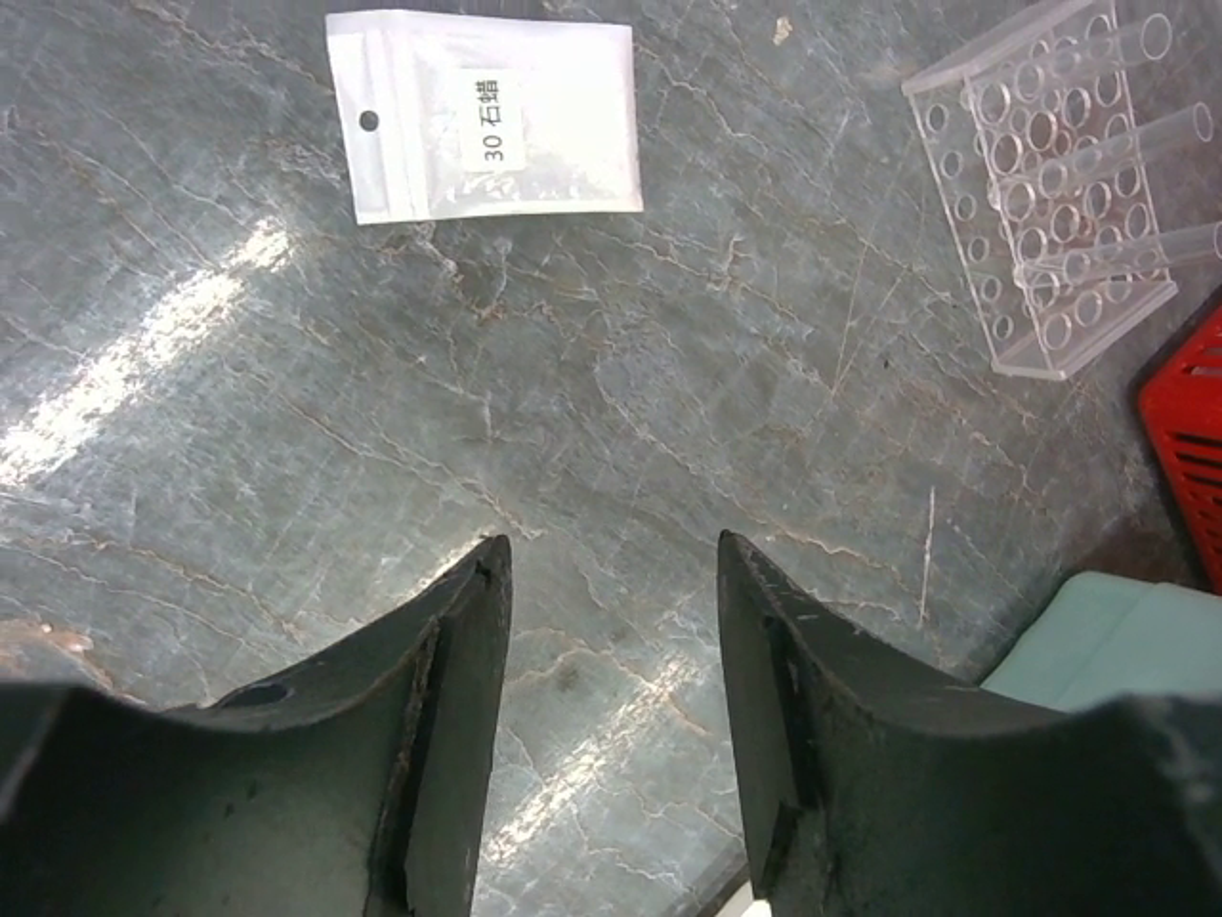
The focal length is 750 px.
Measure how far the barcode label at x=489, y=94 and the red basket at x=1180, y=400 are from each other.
The direct distance between the barcode label at x=489, y=94 and the red basket at x=1180, y=400 works out to 33.5cm.

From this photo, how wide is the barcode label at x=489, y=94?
The width across the barcode label at x=489, y=94 works out to 2.0cm.

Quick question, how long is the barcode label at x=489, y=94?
End to end, the barcode label at x=489, y=94 spans about 3.0cm.

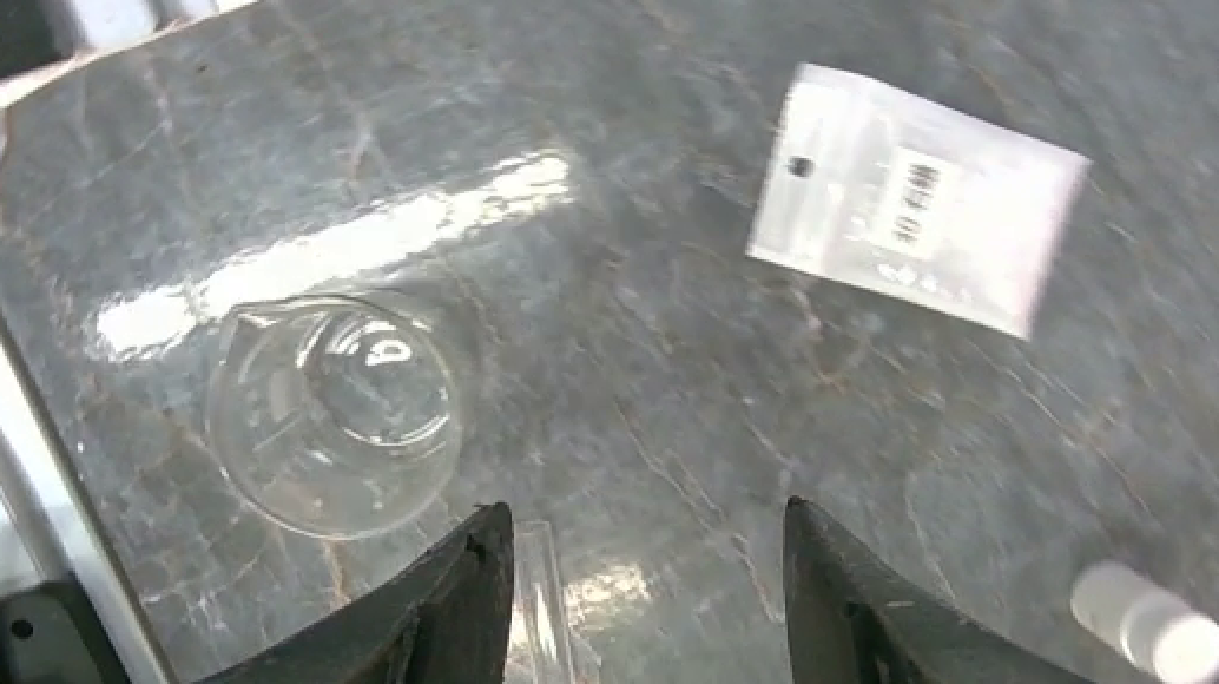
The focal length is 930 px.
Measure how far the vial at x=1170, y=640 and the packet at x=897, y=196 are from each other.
The direct distance between the vial at x=1170, y=640 and the packet at x=897, y=196 works out to 15.5cm.

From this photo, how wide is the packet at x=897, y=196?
The width across the packet at x=897, y=196 works out to 5.8cm.

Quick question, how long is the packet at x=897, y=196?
End to end, the packet at x=897, y=196 spans about 9.5cm.

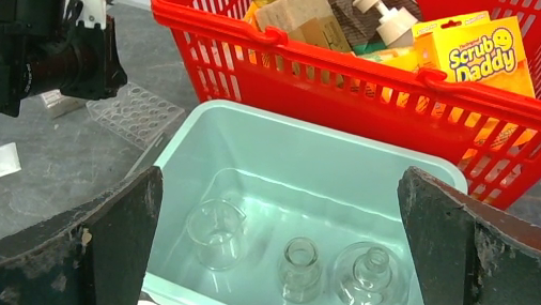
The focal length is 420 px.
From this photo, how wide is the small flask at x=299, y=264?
The width across the small flask at x=299, y=264 works out to 4.3cm.

